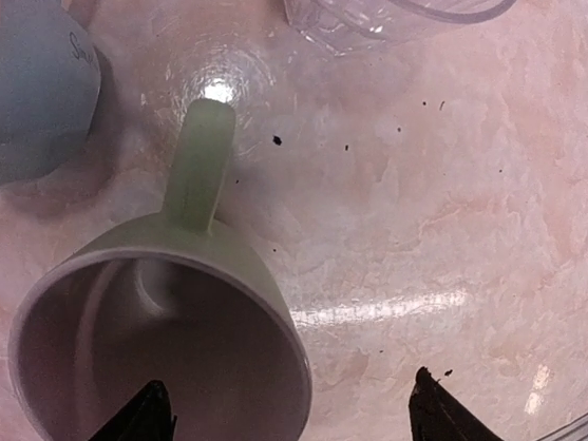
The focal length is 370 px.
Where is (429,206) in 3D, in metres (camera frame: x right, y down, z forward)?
(0.074, -0.008, 0.195)

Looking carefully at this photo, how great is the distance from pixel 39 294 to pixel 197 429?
74 millimetres

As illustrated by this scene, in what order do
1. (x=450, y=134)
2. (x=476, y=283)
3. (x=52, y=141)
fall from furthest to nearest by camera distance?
(x=476, y=283) → (x=450, y=134) → (x=52, y=141)

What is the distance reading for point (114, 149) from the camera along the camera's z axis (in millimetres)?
161

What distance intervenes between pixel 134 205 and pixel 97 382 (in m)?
0.09

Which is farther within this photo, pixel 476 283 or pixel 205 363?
pixel 476 283

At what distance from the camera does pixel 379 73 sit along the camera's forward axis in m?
0.18

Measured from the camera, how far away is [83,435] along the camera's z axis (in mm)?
89

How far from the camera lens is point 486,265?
211 mm

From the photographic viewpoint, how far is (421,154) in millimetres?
189

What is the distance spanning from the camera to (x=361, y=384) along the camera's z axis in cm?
20.9

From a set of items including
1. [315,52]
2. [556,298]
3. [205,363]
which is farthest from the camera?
[556,298]

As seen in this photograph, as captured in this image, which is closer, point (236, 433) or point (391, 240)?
point (236, 433)

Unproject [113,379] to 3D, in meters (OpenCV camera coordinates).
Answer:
(-0.068, 0.061, 0.122)

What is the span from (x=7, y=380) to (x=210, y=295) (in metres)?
0.15

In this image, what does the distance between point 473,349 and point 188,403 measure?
0.618 feet

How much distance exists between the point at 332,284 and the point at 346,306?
1.6cm

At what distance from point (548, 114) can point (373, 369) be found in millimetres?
201

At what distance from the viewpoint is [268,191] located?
178 millimetres

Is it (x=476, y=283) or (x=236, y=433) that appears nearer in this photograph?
(x=236, y=433)

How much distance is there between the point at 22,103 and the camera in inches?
2.83

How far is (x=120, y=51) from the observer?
0.500 feet

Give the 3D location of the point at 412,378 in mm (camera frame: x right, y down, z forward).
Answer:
(76, 101, 216)
